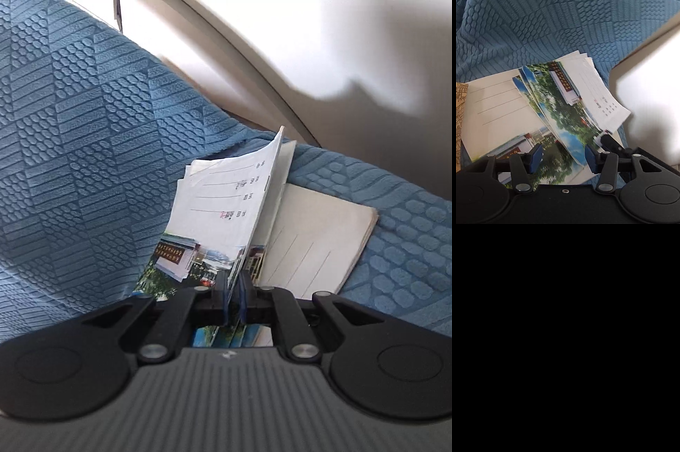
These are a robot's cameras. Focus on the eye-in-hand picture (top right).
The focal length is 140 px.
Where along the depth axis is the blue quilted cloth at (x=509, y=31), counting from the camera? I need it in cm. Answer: Somewhere near 19.9cm.
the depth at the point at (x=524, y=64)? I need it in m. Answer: 0.228m.
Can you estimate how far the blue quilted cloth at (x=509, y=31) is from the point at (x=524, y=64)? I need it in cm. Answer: I'd say 6.8cm.
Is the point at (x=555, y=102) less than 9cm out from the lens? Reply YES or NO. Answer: NO.
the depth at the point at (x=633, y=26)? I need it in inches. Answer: Somewhere near 9.4in.
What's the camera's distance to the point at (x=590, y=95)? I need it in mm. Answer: 288mm, roughly.
